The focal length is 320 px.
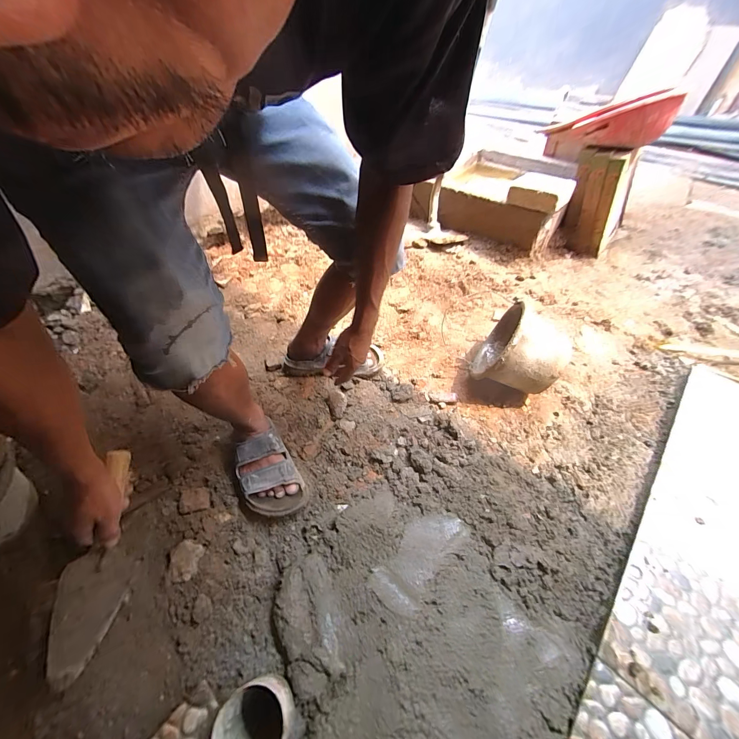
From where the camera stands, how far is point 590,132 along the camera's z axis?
3.901ft

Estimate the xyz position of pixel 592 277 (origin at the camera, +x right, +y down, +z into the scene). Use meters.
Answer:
(0.911, -0.377, 1.287)

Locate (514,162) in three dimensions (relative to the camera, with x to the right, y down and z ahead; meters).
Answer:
(0.794, -1.135, 1.726)

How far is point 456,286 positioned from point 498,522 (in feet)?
2.43

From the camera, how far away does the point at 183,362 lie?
33.3cm

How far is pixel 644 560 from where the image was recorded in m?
0.55

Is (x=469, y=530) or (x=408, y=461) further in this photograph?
(x=408, y=461)

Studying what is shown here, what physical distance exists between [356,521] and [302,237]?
1170 millimetres

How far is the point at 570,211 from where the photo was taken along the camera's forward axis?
1.34 meters

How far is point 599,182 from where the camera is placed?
48.47 inches

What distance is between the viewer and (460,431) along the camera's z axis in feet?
2.32

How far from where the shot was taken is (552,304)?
1122mm

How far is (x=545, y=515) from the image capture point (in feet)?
2.04

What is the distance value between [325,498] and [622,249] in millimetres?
1671

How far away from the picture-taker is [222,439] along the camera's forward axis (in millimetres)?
718

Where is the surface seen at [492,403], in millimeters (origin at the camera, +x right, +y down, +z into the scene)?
(314, 86, 803)

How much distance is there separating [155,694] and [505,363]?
82.8 cm

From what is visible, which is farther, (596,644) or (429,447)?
(429,447)

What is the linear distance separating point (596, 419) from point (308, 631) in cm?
75.2

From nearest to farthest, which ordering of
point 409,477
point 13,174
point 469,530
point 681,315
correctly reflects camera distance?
point 13,174, point 469,530, point 409,477, point 681,315

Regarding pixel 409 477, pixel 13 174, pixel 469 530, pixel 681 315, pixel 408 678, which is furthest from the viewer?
pixel 681 315

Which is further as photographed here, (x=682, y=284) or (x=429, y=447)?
(x=682, y=284)

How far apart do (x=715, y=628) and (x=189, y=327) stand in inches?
34.43
